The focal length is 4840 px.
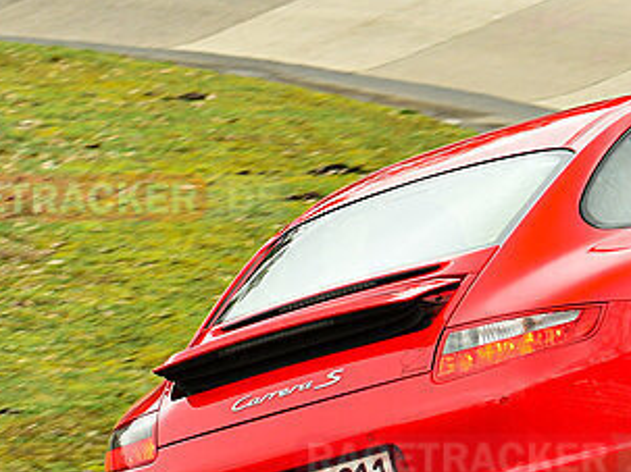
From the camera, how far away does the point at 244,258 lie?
26738mm

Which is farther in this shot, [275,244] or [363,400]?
[275,244]

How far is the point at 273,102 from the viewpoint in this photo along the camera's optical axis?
35.3 m

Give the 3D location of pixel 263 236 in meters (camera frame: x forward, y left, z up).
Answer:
(27.55, 0.30, 0.00)

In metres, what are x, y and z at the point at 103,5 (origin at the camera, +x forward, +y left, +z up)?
(44.65, 1.95, 2.13)

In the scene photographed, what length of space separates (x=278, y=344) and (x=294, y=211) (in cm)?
1481

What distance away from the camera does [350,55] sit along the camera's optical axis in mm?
39241

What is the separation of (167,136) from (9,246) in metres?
5.26

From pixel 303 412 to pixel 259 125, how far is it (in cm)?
2004

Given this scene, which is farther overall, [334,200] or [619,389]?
[334,200]

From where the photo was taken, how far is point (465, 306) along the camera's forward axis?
1381 centimetres

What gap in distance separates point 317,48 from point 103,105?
484 cm

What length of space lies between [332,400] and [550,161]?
6.20ft

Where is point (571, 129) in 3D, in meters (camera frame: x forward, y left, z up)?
(15.84, -0.84, 0.35)

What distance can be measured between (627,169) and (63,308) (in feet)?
33.5

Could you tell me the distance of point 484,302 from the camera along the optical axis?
45.3ft

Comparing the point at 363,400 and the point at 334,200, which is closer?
the point at 363,400

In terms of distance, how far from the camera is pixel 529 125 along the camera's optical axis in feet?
53.8

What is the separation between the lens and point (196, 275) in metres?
26.2

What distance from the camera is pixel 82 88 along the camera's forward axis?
36755mm

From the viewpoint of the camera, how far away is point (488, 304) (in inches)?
544
